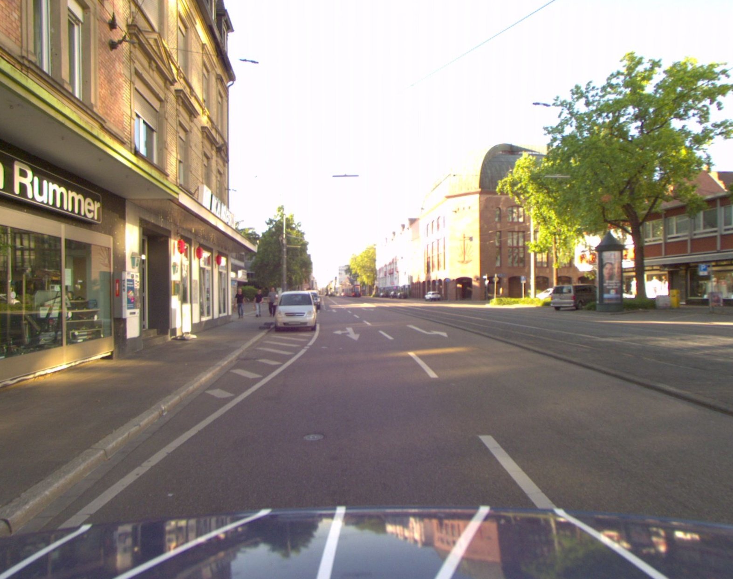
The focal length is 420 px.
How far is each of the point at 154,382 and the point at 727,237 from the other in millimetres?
37442

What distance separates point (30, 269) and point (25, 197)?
391 centimetres

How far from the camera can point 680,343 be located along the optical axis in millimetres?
12110

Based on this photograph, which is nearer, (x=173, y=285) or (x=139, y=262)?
(x=139, y=262)

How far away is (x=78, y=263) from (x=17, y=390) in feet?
11.8

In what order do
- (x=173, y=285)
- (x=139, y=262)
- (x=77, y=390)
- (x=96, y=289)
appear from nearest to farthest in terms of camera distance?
(x=77, y=390) → (x=96, y=289) → (x=139, y=262) → (x=173, y=285)

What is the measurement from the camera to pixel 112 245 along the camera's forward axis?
357 inches

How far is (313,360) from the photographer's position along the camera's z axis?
33.2 ft

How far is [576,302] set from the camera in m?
32.0

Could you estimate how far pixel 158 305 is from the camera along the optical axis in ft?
40.8

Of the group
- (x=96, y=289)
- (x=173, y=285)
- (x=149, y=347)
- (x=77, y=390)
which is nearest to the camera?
(x=77, y=390)

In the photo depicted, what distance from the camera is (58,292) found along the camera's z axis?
849 cm

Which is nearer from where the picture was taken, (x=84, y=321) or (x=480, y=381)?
(x=480, y=381)

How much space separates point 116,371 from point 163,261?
4938 millimetres

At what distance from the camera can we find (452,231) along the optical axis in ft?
218

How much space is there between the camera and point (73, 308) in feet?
27.7

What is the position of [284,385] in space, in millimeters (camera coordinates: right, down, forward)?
(-1508, 1727, 7494)

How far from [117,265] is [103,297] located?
88 cm

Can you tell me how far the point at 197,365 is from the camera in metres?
9.21

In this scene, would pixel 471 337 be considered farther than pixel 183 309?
Yes

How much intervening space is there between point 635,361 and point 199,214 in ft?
36.1

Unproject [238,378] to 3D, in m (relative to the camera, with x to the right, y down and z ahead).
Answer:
(-2.54, 1.75, 8.20)

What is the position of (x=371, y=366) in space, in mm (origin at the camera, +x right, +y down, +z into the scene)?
(59, 1685, 9278)
